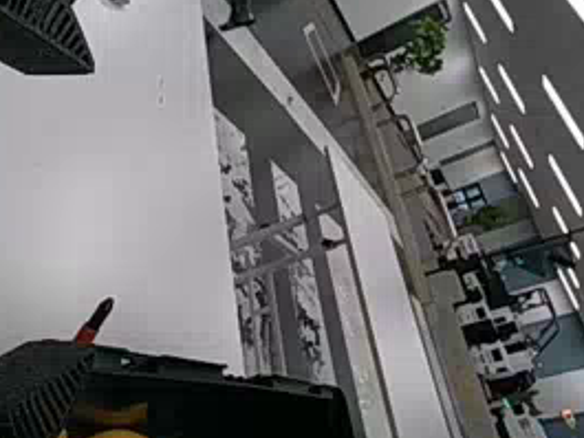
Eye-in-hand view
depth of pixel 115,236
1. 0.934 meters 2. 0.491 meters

2. 0.491 meters

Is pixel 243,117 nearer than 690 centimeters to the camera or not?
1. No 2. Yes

2. Yes

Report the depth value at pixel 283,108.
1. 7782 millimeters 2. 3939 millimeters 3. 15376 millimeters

2. 3939 millimeters

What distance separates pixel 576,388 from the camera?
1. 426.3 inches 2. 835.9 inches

1. 426.3 inches

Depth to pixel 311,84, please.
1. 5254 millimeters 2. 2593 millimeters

1. 5254 millimeters

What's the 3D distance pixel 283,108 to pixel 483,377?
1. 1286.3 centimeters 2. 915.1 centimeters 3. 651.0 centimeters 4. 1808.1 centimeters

3. 651.0 centimeters

